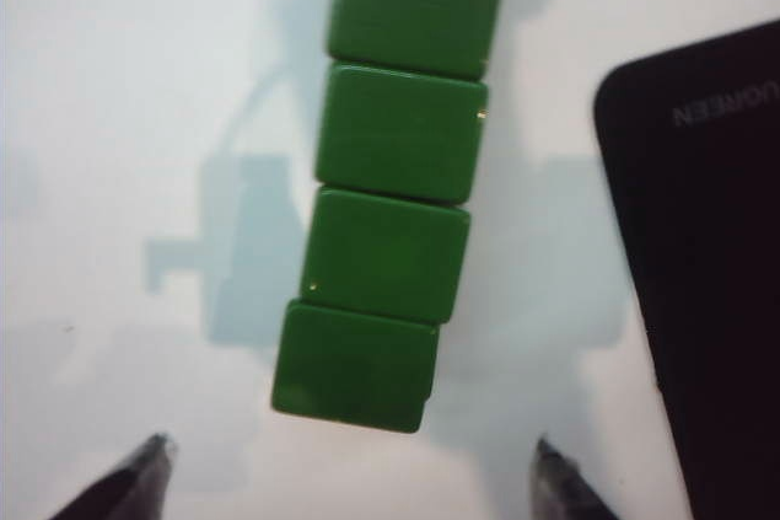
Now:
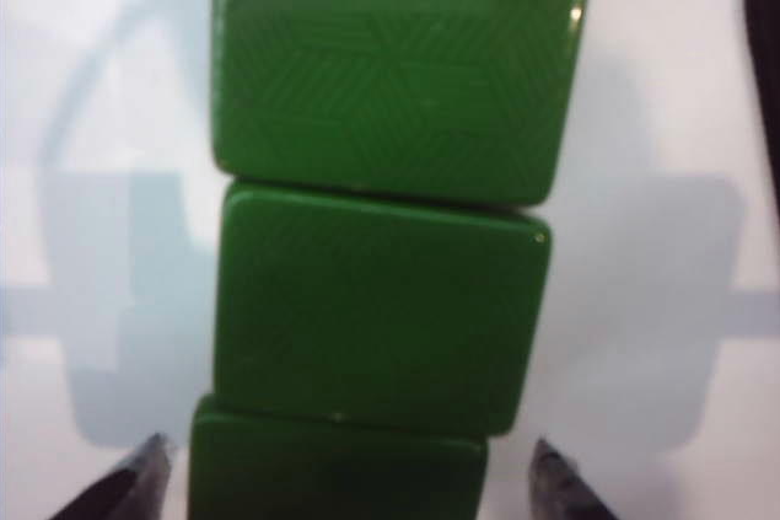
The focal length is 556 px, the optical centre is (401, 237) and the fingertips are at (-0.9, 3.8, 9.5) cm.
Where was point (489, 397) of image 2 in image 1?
[439, 301]
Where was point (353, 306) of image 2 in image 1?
[373, 249]
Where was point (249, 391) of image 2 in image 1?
[320, 293]
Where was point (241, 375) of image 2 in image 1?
[316, 283]
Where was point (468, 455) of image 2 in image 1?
[428, 334]
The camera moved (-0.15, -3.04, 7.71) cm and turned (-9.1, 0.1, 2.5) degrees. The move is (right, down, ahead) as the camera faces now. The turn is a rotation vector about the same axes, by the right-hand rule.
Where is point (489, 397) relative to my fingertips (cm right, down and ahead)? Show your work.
In image 1: (439, 301)
Lens distortion: small
Without the rotation = (439, 301) rotated by (9.1, -0.1, -2.5) degrees = (439, 211)
Shift in y = 211 - 397 = -186 px
Pixels from centre = 211 - 237 = -26 px
Depth = (focal length * move down - pixels from centre * move ahead) / shift = (556 * (-3.04) - (-26) * 7.71) / (-186) = (-1690.24 - (-200.46)) / (-186) = -1489.78 / (-186) = 8.0 cm
Right of the camera = (x - centre x) * depth / focal length = (489 - 401) * 8.0 / 556 = 1.3 cm
Down from the camera = (y - centre y) * depth / focal length = (397 - 237) * 8.0 / 556 = 2.3 cm
From the fingertips = (right, down, depth) - fingertips = (1.3, 2.3, 8.0) - (-0.9, 3.8, 9.5) = (2.2, -1.5, -1.5) cm
Between the fingers? no
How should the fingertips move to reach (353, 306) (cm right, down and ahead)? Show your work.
In image 1: (373, 249)
Lens distortion: small
Without the rotation = (373, 249) rotated by (9.1, -0.1, -2.5) degrees = (370, 161)
Shift in y = 161 - 306 = -145 px
Pixels from centre = 161 - 237 = -76 px
Depth = (focal length * move down - pixels from centre * move ahead) / shift = (556 * (-3.04) - (-76) * 7.71) / (-145) = (-1690.24 - (-585.96)) / (-145) = -1104.28 / (-145) = 7.6 cm
Right of the camera = (x - centre x) * depth / focal length = (353 - 401) * 7.6 / 556 = -0.7 cm
Down from the camera = (y - centre y) * depth / focal length = (306 - 237) * 7.6 / 556 = 0.9 cm
From the fingertips = (right, down, depth) - fingertips = (-0.7, 0.9, 7.6) - (-0.9, 3.8, 9.5) = (0.2, -2.9, -1.9) cm
Between the fingers? no
